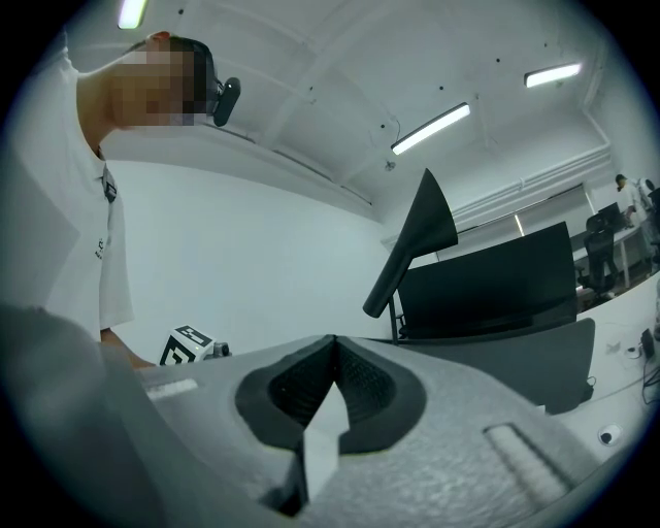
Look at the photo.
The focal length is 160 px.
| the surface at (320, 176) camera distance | 2.57 m |
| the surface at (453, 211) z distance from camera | 2.29 m |
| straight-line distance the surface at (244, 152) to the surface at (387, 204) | 3.05 m |
